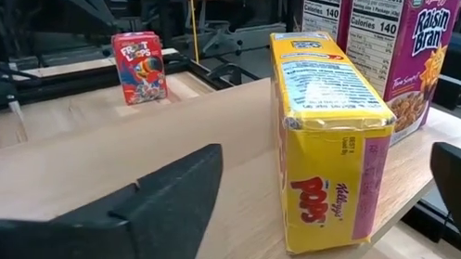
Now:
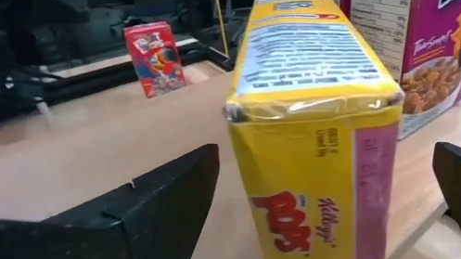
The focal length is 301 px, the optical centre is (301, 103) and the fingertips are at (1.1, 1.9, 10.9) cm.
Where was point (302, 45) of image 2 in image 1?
[326, 80]
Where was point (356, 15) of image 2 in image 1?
[350, 54]
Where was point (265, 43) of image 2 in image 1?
[299, 75]
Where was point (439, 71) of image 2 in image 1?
[409, 102]
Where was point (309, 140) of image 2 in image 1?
[337, 143]
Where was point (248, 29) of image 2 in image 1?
[277, 60]
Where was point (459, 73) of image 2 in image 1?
[423, 104]
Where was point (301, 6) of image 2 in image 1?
[314, 46]
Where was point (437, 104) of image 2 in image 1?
[406, 127]
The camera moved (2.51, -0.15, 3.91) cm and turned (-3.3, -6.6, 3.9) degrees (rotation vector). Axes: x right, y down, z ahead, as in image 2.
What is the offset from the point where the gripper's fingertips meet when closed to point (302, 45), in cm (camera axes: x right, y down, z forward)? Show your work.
In image 1: (326, 80)
Lens distortion: small
With the camera's turn undone = (326, 80) rotated by (3.3, 6.6, -3.9) degrees = (359, 59)
Shift in x = 359 - 302 = 57 px
Pixels from centre = 359 - 301 = 58 px
Depth = (focal length * move right - pixels from centre * move ahead) / shift = (301 * 2.51 - 58 * 3.91) / 57 = (755.51 - 226.78) / 57 = 528.73 / 57 = 9.3 cm
Right of the camera = (x - centre x) * depth / focal length = (302 - 301) * 9.3 / 301 = 0.0 cm
Down from the camera = (y - centre y) * depth / focal length = (45 - 103) * 9.3 / 301 = -1.8 cm
Offset = (right, down, depth) - fingertips = (0.0, -1.8, 9.3) - (1.1, 1.9, 10.9) = (-1.1, -3.7, -1.6) cm
Is that point where the fingertips would close? no
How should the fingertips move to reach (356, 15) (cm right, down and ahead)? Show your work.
In image 1: (350, 54)
Lens distortion: small
With the camera's turn undone = (350, 54) rotated by (3.3, 6.6, -3.9) degrees = (383, 30)
Shift in x = 383 - 356 = 27 px
Pixels from centre = 383 - 301 = 82 px
Depth = (focal length * move right - pixels from centre * move ahead) / shift = (301 * 2.51 - 82 * 3.91) / 27 = (755.51 - 320.62) / 27 = 434.89 / 27 = 16.1 cm
Right of the camera = (x - centre x) * depth / focal length = (356 - 301) * 16.1 / 301 = 2.9 cm
Down from the camera = (y - centre y) * depth / focal length = (15 - 103) * 16.1 / 301 = -4.7 cm
Offset = (right, down, depth) - fingertips = (2.9, -4.7, 16.1) - (1.1, 1.9, 10.9) = (1.8, -6.6, 5.2) cm
Is that point where the fingertips would close? no
